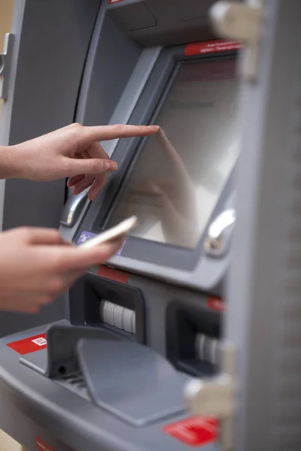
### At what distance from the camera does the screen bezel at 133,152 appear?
109.6 centimetres

